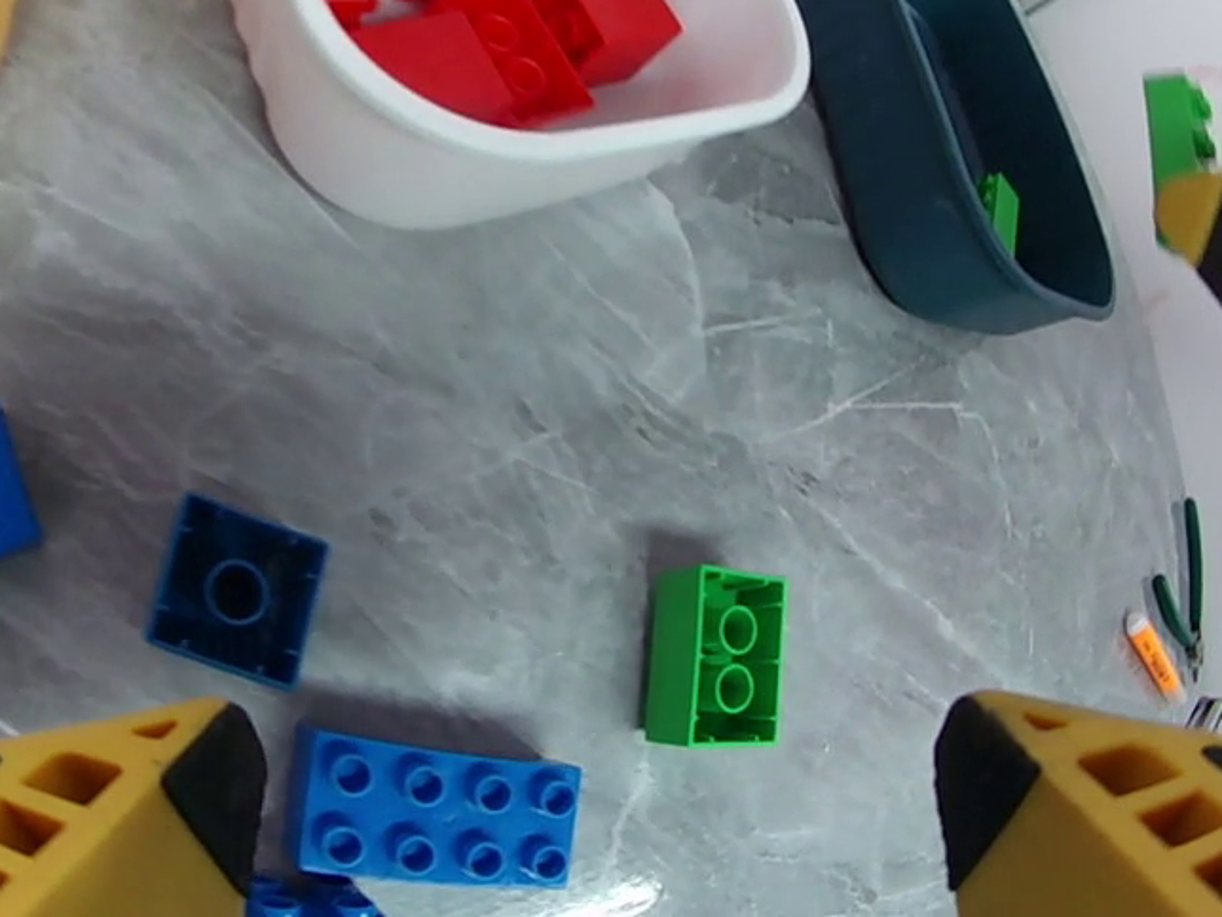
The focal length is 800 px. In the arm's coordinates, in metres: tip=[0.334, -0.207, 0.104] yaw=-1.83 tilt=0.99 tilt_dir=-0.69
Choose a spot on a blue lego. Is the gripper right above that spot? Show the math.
Blue lego: at (238, 581)
Where the gripper would land: (382, 699)
Offset right in the picture ≈ -0.038 m
Offset up in the picture ≈ 0.022 m
Picture right, in the arm's axes = (cos(yaw), sin(yaw)) = (cos(-1.83), sin(-1.83)) = (-0.256, -0.967)
Picture up, in the arm's axes = (-sin(yaw), cos(yaw)) = (0.967, -0.256)
Move = offset right · picture right + offset up · picture up = -0.038 · (-0.256, -0.967) + 0.022 · (0.967, -0.256) = (0.031, 0.031) m
Target = tip + move = (0.334, -0.207) + (0.031, 0.031) = (0.365, -0.176) m
Length of the move = √(0.031² + 0.031²) = 0.044 m
Lined up (within 0.02 m)? 0.044 ≥ 0.02, so no
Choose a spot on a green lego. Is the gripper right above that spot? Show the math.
Green lego: at (718, 617)
Where the gripper would land: (382, 699)
Offset right in the picture ≈ 0.082 m
Offset up in the picture ≈ 0.023 m
Picture right, in the arm's axes = (cos(yaw), sin(yaw)) = (cos(-1.83), sin(-1.83)) = (-0.256, -0.967)
Picture up, in the arm's axes = (-sin(yaw), cos(yaw)) = (0.967, -0.256)
Move = offset right · picture right + offset up · picture up = 0.082 · (-0.256, -0.967) + 0.023 · (0.967, -0.256) = (0.001, -0.085) m
Target = tip + move = (0.334, -0.207) + (0.001, -0.085) = (0.335, -0.292) m
Length of the move = √(0.001² + (-0.085)²) = 0.085 m
Lined up (within 0.02 m)? 0.085 ≥ 0.02, so no
